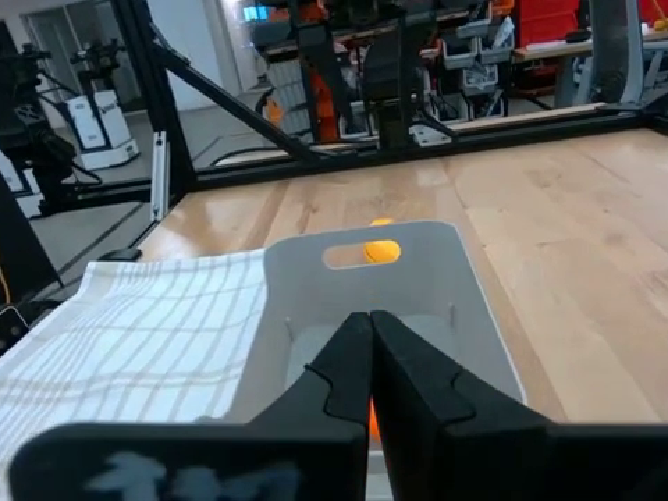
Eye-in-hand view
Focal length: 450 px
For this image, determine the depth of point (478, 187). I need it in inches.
About 22.2 in.
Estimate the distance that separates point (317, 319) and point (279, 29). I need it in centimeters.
I get 23.3 cm.
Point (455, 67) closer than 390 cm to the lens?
yes
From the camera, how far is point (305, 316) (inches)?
The camera is 14.1 in from point (305, 316).
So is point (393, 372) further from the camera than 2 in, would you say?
yes
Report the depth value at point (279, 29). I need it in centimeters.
I'd estimate 36.1 cm.
